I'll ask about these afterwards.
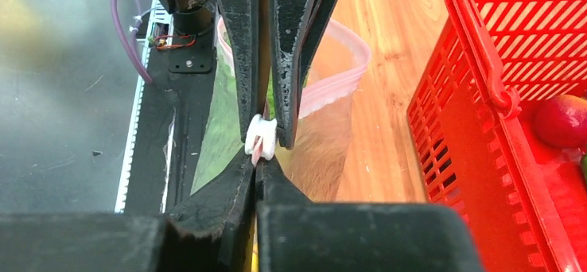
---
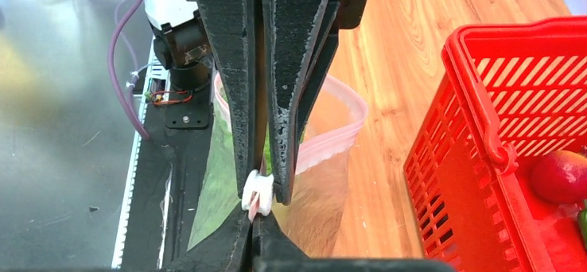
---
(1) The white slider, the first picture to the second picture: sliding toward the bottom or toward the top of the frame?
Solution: Toward the bottom.
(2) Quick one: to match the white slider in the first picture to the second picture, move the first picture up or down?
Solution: Down.
